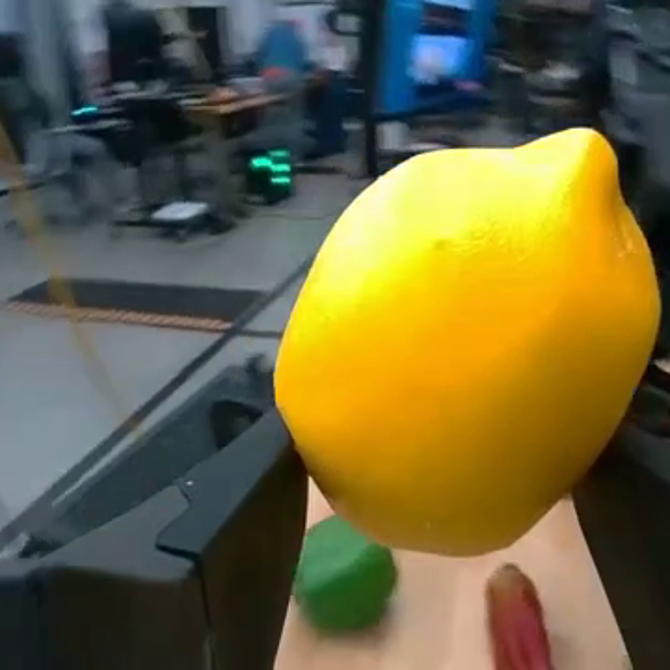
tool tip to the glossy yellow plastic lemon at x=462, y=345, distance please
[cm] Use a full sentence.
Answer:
Measured from the fingertips, the glossy yellow plastic lemon at x=462, y=345 is 3.7 centimetres away.
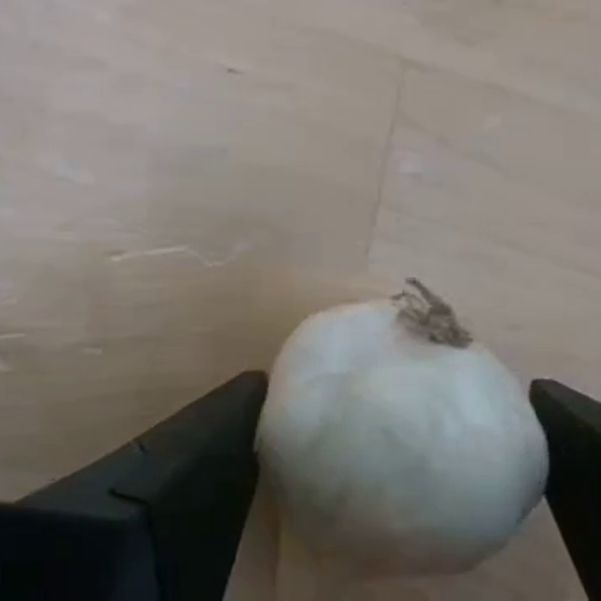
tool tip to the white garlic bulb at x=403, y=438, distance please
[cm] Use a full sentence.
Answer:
Measured from the fingertips, the white garlic bulb at x=403, y=438 is 2.8 centimetres away.
